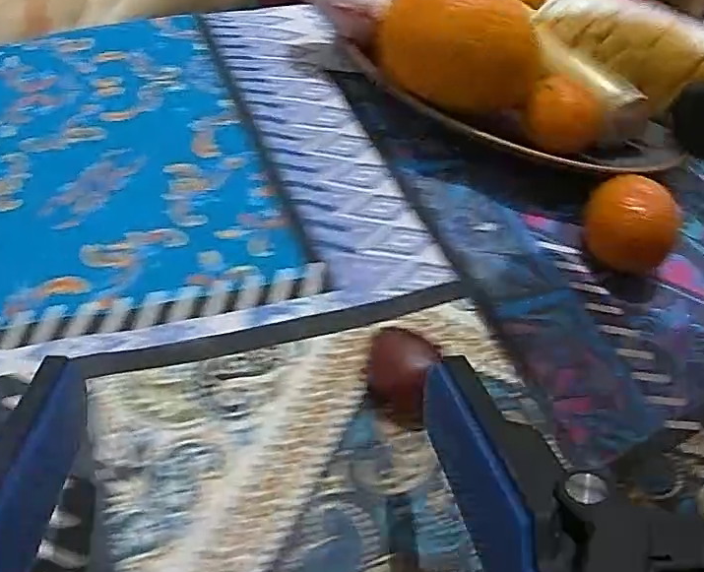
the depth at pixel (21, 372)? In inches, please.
roughly 5.8 in

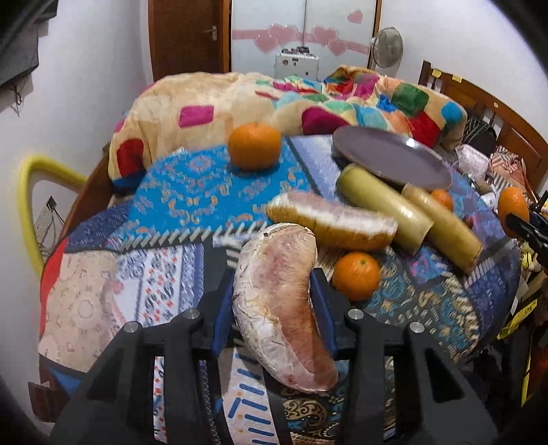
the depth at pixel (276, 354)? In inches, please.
roughly 3.2 in

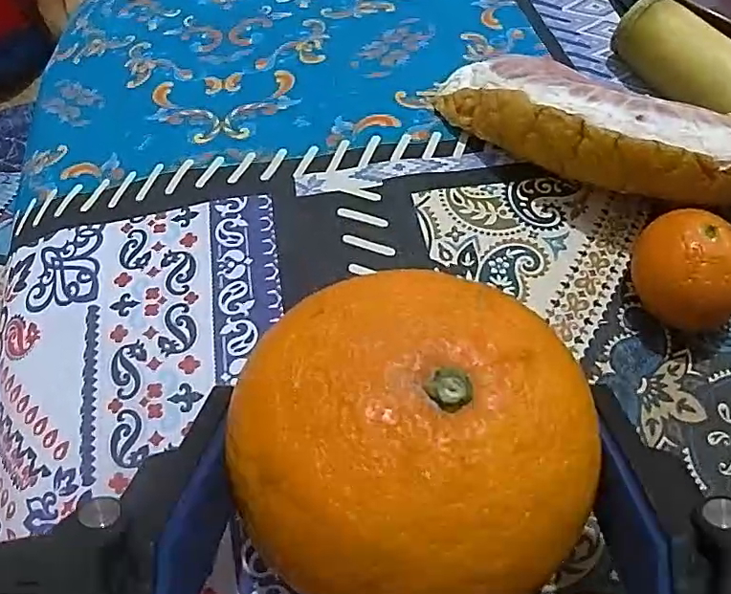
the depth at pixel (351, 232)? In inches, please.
roughly 6.5 in

